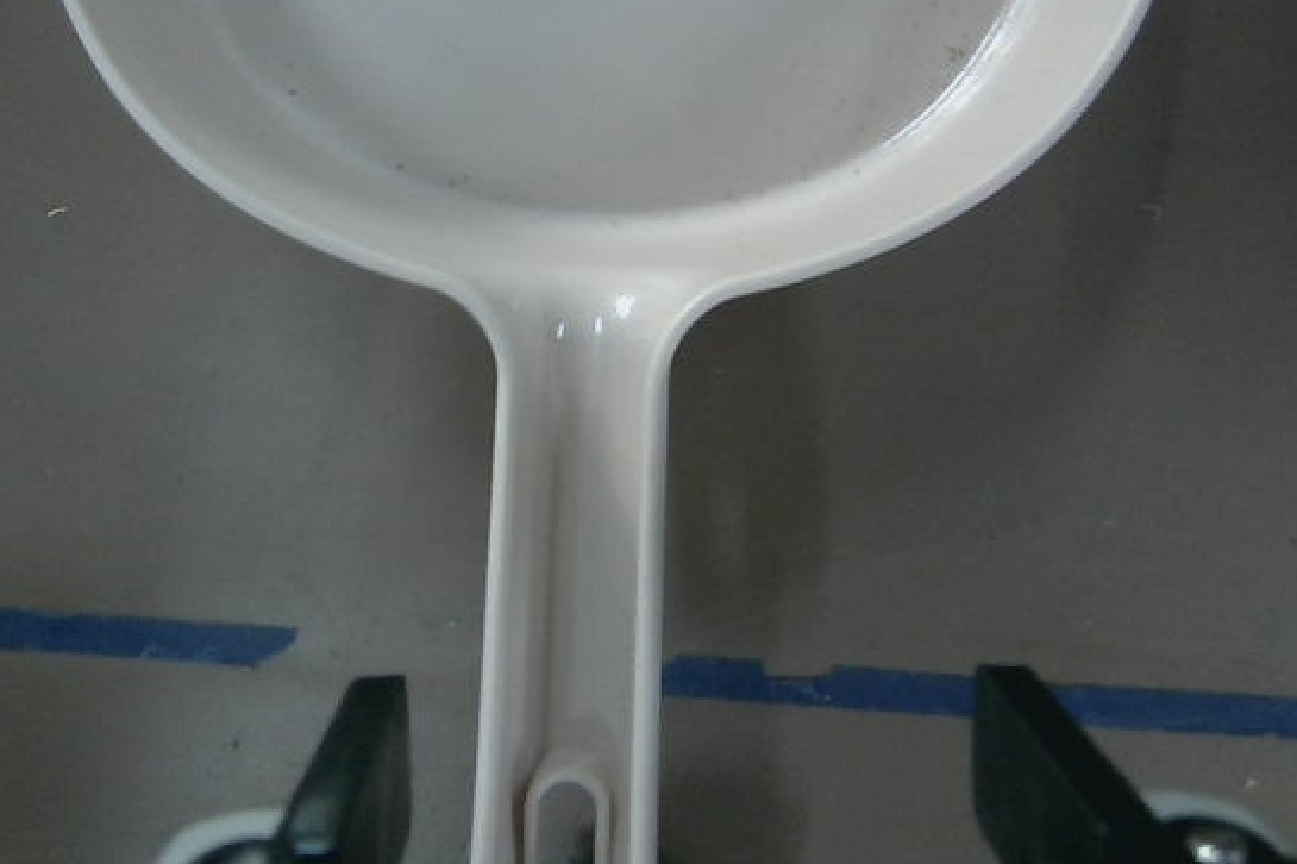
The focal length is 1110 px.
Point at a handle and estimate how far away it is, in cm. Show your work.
Pixel: (567, 750)
Opposite edges: (490, 585), (661, 589)
Size in the image = sqrt((661 - 490)^2 + (589 - 585)^2) = 171 px
Real size ≈ 2.8 cm
Distance from the camera = focal length * real size / size in the image = 1110 * 2.8 / 171 = 18.2 cm
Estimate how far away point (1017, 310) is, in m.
0.256
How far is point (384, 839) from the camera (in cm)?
12.4
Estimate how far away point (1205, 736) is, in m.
0.260
